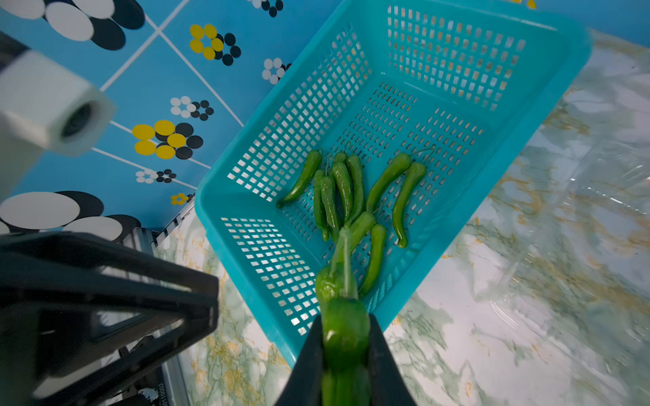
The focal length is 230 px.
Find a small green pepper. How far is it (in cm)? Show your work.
Position in the image: (416, 172)
Endpoints: (397, 236), (417, 162)
Apparent size = √((417 − 397)² + (236 − 162)²) = 77 px
Physical size ≈ 9.3 cm
Distance from the camera = focal length × physical size / apparent size = 230 × 9.3 / 77 = 27.8 cm
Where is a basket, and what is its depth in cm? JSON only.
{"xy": [409, 76], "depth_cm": 35.1}
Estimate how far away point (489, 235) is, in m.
0.259
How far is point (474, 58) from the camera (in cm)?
26.3
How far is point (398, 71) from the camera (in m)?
0.359
